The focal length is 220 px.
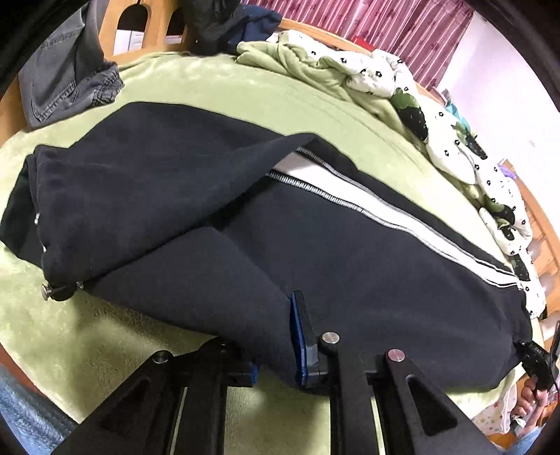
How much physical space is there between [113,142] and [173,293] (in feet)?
0.548

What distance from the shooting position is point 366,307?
141 millimetres

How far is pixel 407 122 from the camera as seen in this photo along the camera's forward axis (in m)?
0.588

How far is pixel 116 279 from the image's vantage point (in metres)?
0.086

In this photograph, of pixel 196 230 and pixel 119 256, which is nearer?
pixel 119 256

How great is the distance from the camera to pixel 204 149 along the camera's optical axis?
172 mm

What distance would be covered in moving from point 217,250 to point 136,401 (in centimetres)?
8.8

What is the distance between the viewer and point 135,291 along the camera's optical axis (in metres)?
0.086

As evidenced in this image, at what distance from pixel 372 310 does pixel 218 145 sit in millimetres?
191

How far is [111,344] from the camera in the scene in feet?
0.274

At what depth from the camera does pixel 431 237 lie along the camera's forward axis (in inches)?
9.44

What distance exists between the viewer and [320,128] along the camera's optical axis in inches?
13.57

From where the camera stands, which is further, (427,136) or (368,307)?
(427,136)

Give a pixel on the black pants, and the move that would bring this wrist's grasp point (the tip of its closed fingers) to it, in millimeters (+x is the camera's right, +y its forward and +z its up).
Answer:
(350,266), offset (56, 27, 18)

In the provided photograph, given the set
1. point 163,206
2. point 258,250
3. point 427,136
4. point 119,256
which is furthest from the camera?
point 427,136

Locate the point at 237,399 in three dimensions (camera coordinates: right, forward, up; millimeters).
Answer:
(-21, 94, -85)

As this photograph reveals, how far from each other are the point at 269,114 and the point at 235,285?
1.036ft

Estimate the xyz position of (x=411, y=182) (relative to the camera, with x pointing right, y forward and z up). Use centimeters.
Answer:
(27.8, 37.0, 12.7)
